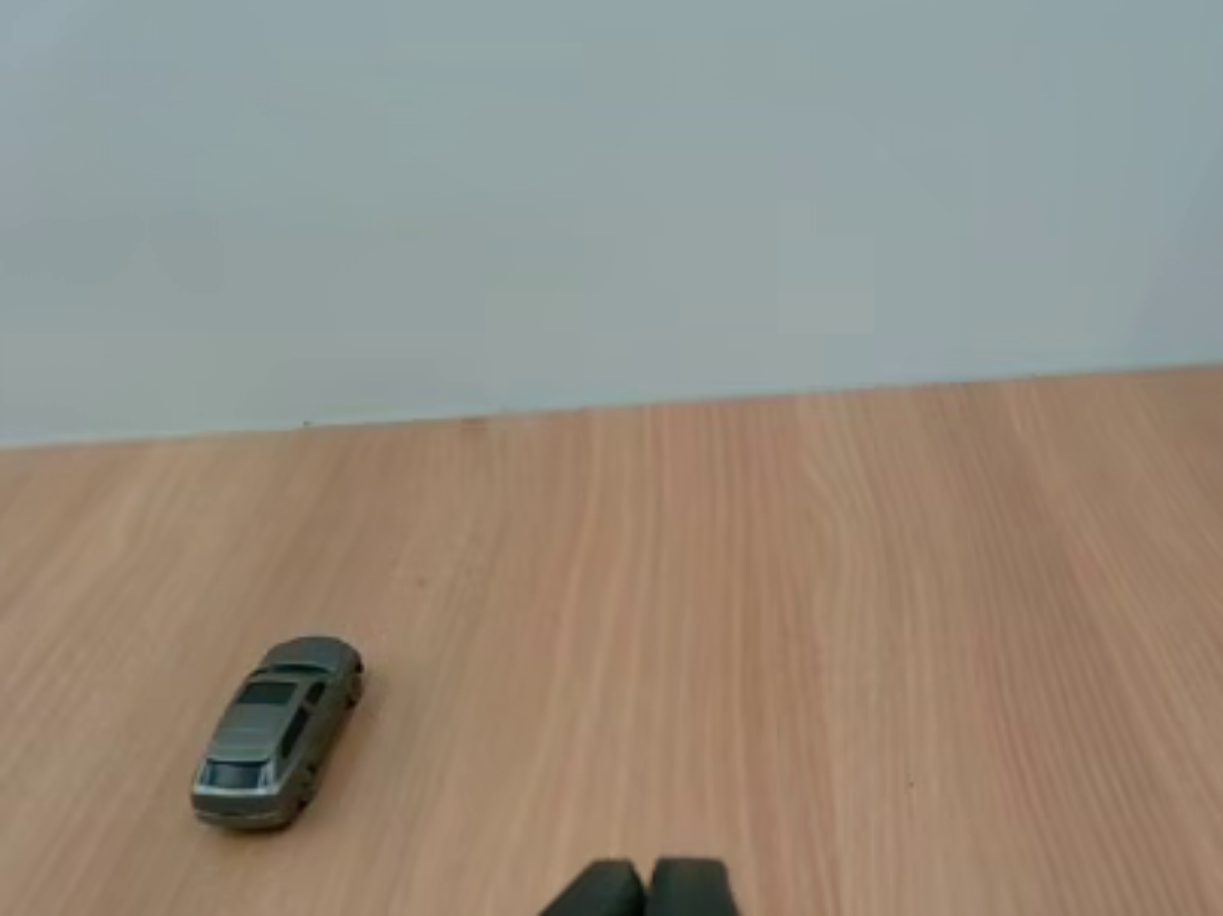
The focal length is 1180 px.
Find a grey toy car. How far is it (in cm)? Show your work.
Position in the image: (274, 735)
Edge pixels: (228, 709), (324, 755)
Size in pixels = √((324 - 228)² + (755 - 709)²) = 106 px
True size ≈ 2.7 cm
Distance from the camera = focal length · true size / size in pixels = 1180 · 2.7 / 106 = 30.1 cm
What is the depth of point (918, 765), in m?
0.308
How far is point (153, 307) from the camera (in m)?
0.454
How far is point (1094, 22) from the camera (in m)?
0.406
